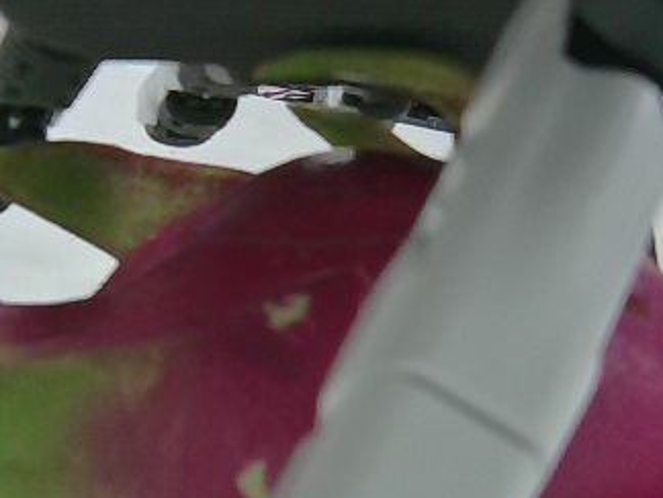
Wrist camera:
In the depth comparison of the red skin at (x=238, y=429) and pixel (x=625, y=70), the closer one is pixel (x=625, y=70).
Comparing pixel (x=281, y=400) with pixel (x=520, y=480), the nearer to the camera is pixel (x=520, y=480).
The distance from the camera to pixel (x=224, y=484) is 10.2 cm.
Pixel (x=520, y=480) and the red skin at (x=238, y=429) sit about 4.1 cm from each other.
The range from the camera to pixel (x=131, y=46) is 10.2 cm.
